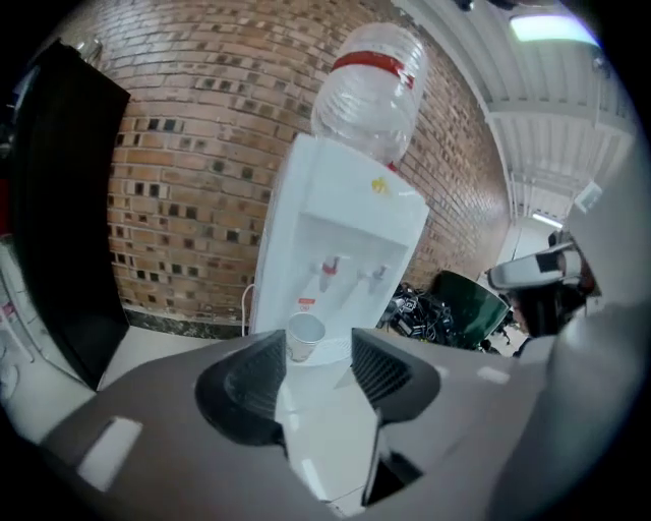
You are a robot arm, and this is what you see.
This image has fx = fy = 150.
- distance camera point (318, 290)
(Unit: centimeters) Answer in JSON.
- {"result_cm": 28.4}
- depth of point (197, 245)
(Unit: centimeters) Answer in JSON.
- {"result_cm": 49.5}
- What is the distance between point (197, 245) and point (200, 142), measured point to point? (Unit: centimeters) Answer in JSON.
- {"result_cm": 37.6}
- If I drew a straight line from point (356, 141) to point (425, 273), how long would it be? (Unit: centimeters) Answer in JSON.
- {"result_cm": 124.5}
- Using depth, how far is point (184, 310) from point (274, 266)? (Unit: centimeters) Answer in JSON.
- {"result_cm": 72.2}
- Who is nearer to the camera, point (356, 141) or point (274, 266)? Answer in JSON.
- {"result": "point (274, 266)"}
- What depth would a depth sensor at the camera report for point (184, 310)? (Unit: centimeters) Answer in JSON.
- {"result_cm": 56.0}
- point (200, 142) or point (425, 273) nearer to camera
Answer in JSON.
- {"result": "point (200, 142)"}
